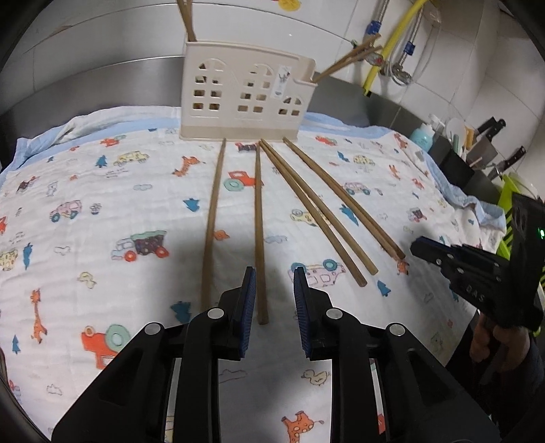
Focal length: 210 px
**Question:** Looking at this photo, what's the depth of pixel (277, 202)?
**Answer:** Looking through the camera, pixel (277, 202) is about 22.5 cm away.

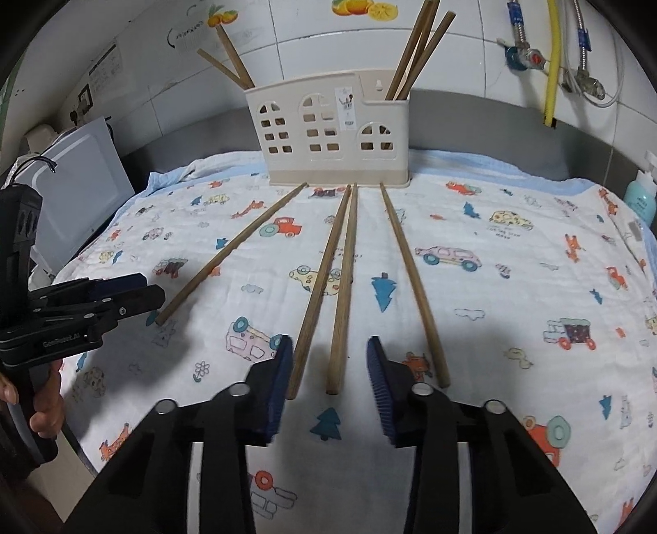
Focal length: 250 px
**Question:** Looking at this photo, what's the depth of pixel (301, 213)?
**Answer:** Looking through the camera, pixel (301, 213) is about 26.6 cm away.

